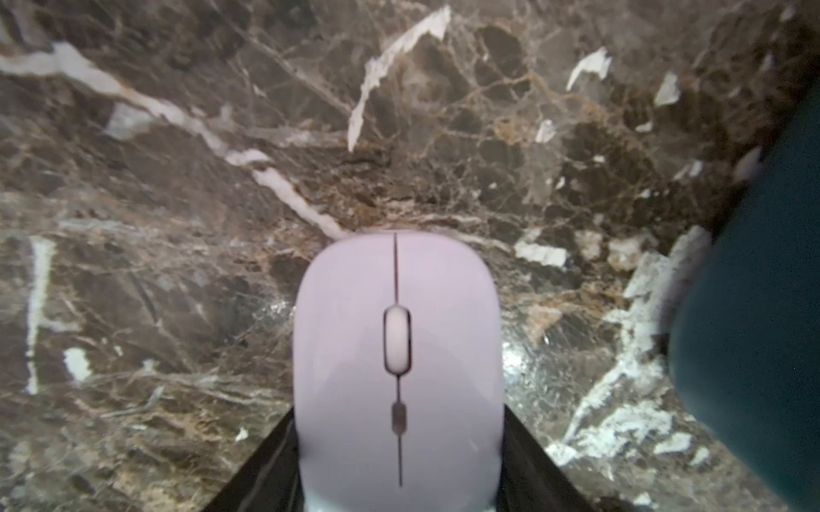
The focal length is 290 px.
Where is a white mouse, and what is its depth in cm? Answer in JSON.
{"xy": [399, 376], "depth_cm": 7.4}
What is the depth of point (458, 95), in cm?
8.1
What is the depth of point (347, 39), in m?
0.076
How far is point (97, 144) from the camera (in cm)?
8.0
